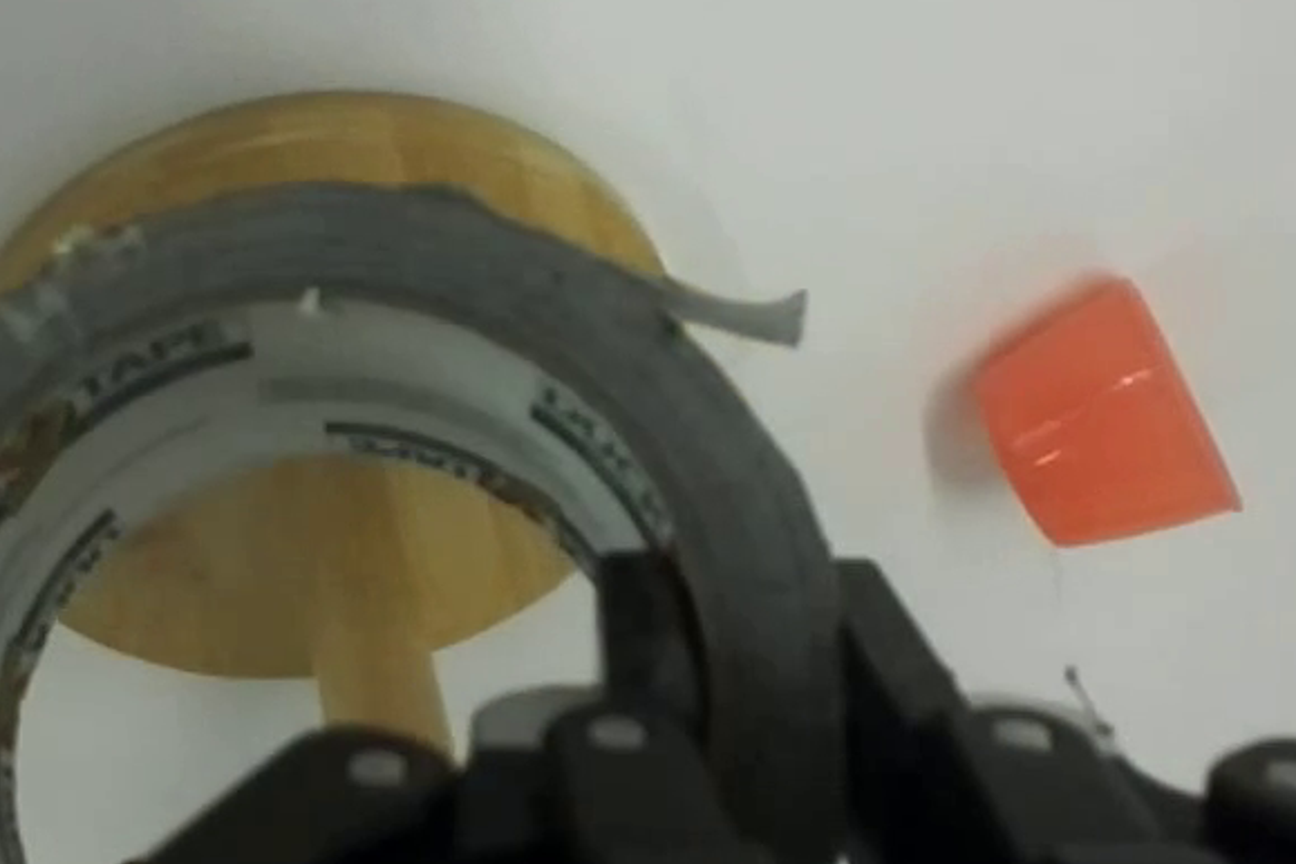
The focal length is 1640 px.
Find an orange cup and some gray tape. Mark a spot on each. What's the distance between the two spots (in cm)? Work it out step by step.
Orange cup: at (1097, 430), depth ≈ 37.8 cm
Gray tape: at (292, 312), depth ≈ 16.3 cm
Offset in the image plane ≈ 16.9 cm
Depth offset = 37.8 - 16.3 = 21.5 cm
Distance = √(offset in the image plane² + depth offset²) = √(16.9² + 21.5²) = 27.3 cm
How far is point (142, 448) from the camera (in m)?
0.175
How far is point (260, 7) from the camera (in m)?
0.307
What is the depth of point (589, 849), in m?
0.107
